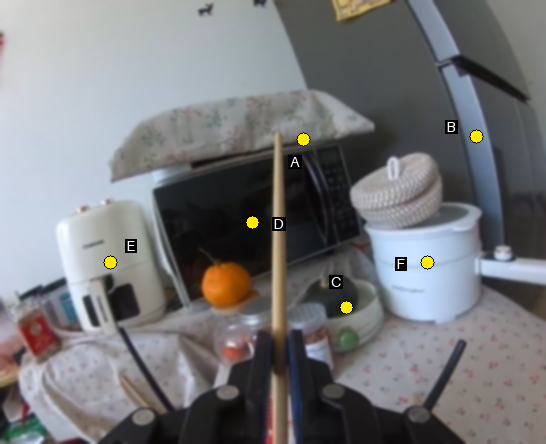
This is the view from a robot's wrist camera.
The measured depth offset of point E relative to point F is 12.0 centimeters.
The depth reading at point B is 46.2 centimeters.
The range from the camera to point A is 59.4 centimeters.
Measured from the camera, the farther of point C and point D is point D.
